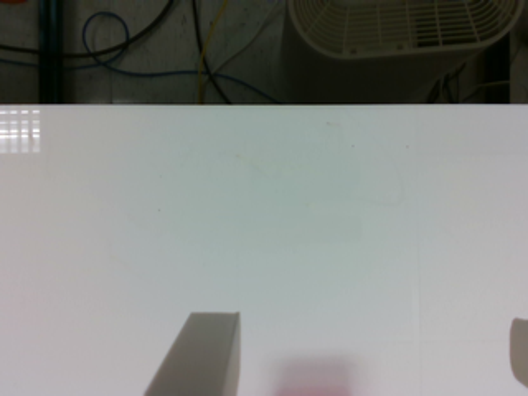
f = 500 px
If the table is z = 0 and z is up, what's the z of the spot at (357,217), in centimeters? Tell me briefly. It's 0.0 cm up.
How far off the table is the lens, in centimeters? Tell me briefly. It's 35.4 cm up.
